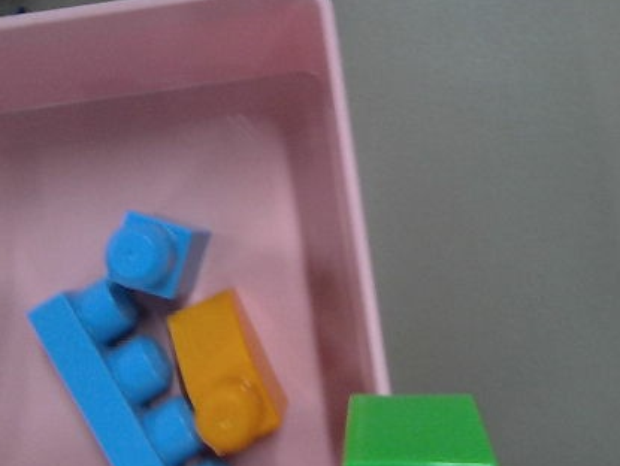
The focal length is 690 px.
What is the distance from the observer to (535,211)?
338 millimetres

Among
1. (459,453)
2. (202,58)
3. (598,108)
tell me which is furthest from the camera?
(598,108)

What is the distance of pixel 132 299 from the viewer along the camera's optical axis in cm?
34.7

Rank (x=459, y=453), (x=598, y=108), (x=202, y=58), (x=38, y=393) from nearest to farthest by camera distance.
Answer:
1. (x=459, y=453)
2. (x=202, y=58)
3. (x=598, y=108)
4. (x=38, y=393)

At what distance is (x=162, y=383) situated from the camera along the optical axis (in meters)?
0.333

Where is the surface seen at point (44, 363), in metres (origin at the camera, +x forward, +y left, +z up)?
(0.359, 0.132, -0.064)

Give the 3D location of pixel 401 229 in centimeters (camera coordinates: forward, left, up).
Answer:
(34.4, -4.6, 0.2)

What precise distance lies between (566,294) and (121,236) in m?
0.212

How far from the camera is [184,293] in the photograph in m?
0.340

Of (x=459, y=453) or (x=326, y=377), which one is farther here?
(x=326, y=377)

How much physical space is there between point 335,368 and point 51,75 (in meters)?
0.190

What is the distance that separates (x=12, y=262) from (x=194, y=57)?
14.3cm

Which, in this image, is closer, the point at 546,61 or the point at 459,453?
the point at 459,453

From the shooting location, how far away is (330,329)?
347 millimetres

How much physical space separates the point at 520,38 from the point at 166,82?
17.9 centimetres

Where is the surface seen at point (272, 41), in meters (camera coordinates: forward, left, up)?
(0.299, 0.016, 0.084)

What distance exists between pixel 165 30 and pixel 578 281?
8.90 inches

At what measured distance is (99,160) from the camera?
356 mm

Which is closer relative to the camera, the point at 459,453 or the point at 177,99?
the point at 459,453

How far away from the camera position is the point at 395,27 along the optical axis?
344 mm

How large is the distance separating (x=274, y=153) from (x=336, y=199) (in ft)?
0.129

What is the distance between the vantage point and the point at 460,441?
0.145m

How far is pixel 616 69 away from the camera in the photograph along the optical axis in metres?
0.335
